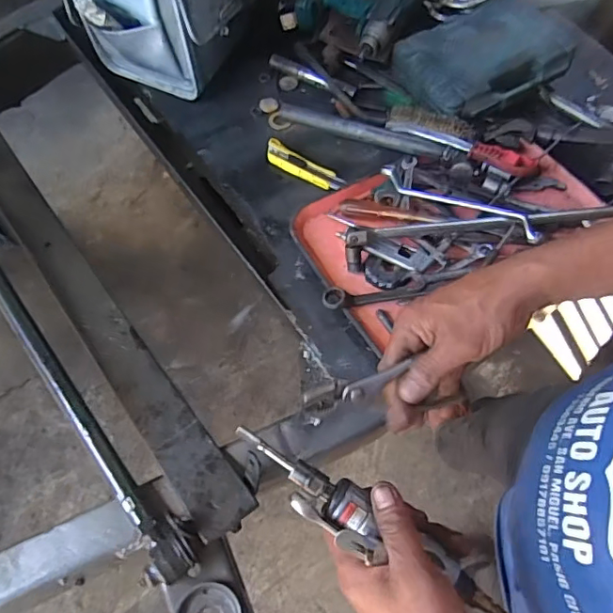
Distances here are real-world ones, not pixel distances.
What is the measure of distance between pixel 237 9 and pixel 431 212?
43.6 cm

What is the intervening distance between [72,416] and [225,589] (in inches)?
10.59

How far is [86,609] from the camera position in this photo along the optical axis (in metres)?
1.19

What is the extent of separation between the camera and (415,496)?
4.095ft

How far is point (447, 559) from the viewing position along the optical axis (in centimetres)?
37.2

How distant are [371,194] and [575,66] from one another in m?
0.39

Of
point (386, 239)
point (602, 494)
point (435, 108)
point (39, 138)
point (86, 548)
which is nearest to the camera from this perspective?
point (602, 494)

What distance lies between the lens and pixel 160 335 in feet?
4.60

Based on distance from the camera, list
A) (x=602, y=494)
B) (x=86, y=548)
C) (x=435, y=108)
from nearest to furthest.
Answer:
(x=602, y=494), (x=86, y=548), (x=435, y=108)

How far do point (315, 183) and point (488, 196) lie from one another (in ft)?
0.84

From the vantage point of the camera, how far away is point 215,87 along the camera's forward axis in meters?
0.89

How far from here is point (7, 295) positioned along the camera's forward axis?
709mm

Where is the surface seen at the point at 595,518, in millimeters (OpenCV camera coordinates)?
(163, 120, 298)

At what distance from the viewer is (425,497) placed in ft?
4.09

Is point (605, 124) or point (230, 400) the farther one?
point (230, 400)

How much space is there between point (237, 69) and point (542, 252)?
705mm

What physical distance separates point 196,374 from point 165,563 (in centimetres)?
83.3

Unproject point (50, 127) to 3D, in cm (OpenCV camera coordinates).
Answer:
(-76.0, -53.1, 156.8)

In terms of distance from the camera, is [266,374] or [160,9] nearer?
[160,9]

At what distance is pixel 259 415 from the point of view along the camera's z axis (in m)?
1.35

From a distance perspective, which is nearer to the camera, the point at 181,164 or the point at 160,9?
the point at 160,9

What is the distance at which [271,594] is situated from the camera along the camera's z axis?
118.5 cm

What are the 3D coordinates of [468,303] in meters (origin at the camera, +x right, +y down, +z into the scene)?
(0.120, -0.002, 0.391)
